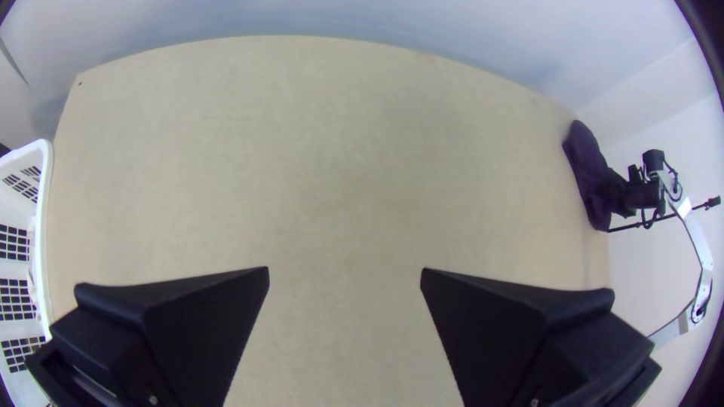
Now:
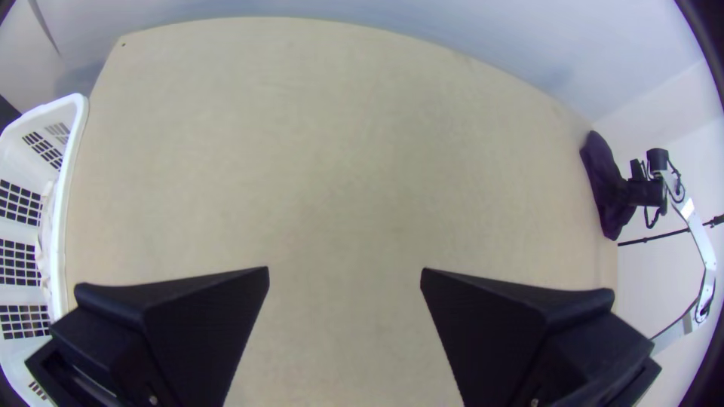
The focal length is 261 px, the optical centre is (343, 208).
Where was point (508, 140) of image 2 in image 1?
[479, 145]
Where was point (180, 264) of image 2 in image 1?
hidden
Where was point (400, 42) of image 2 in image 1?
[354, 49]
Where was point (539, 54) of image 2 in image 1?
[515, 44]
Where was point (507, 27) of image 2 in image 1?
[477, 18]
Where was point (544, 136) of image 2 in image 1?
[522, 133]
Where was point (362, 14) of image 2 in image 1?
[318, 20]
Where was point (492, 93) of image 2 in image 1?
[460, 93]
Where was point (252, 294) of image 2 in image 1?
on the gripper
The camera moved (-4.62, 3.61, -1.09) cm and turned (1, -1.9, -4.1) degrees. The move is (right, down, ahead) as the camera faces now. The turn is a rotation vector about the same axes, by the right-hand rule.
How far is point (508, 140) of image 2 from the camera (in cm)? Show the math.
Same point in image 1: (479, 145)
Lens distortion: too large to triangulate
Depth ≈ 35.2 cm
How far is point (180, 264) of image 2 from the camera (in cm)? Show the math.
Same point in image 1: hidden, so can't triangulate
Depth ≈ 21.4 cm
